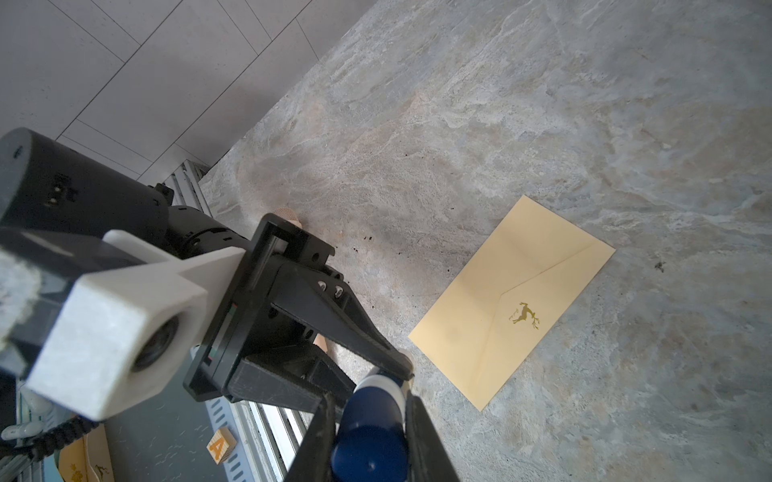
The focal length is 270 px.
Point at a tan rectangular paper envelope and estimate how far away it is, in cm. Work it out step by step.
Position in the image: (537, 262)
Opposite edges: (443, 373), (569, 222)
Apparent size = sqrt((569 - 443)^2 + (373 - 222)^2) = 197 px
True size ≈ 22.0 cm
Distance = focal length * true size / apparent size = 270 * 22.0 / 197 = 30.2 cm
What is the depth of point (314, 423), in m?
0.076
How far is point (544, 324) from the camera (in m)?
0.298
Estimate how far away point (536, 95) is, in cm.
36.4
